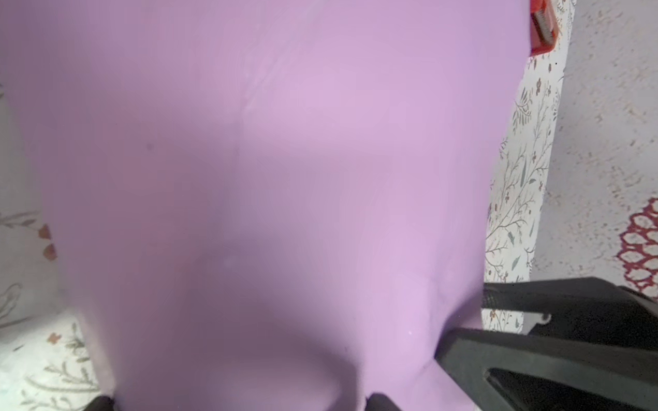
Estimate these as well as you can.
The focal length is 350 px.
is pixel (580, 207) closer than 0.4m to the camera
no
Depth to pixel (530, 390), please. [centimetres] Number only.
15.9
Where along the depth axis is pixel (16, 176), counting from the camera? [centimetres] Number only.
8.5
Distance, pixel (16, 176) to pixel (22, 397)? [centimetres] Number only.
6.8
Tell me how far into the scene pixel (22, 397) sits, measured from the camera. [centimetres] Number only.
9.2
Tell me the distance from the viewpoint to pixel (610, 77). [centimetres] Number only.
57.0
